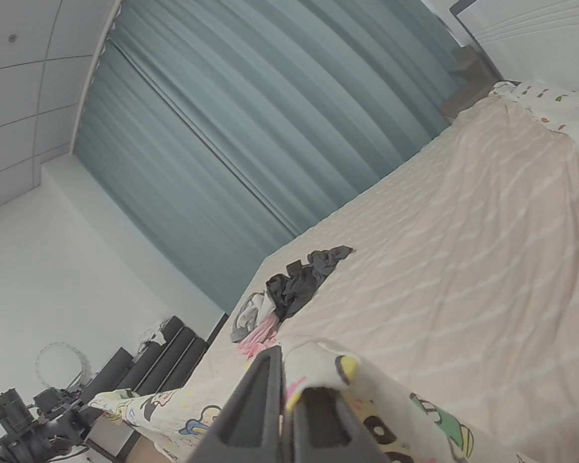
The range from the camera to the spot at pixel <104, 213> is 258.5cm.
The z-distance from the camera to the spot at pixel <482, 221> is 53.6cm.
Of the spot at pixel <190, 265> and the spot at pixel <185, 159>, the one nearer the lens is the spot at pixel <185, 159>.
